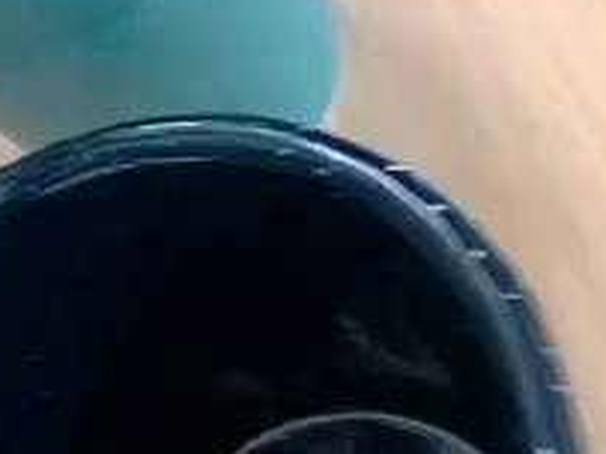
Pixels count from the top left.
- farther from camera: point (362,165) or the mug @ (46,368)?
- The mug @ (46,368).
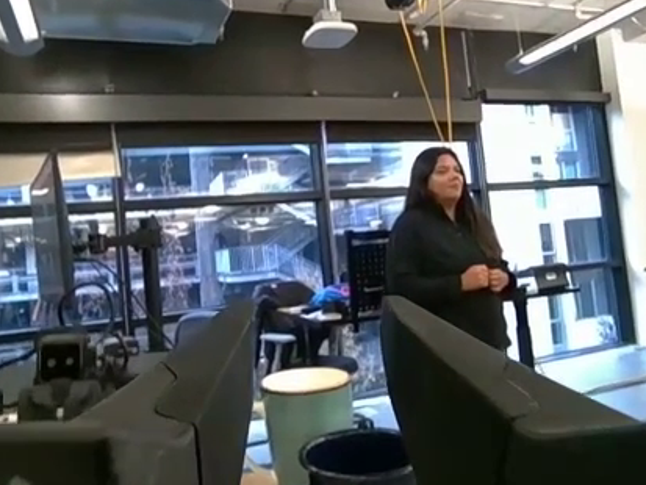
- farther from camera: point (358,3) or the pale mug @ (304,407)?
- Point (358,3).
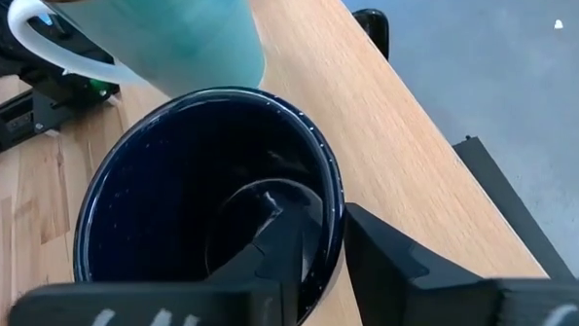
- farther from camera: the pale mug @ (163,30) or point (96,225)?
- The pale mug @ (163,30).
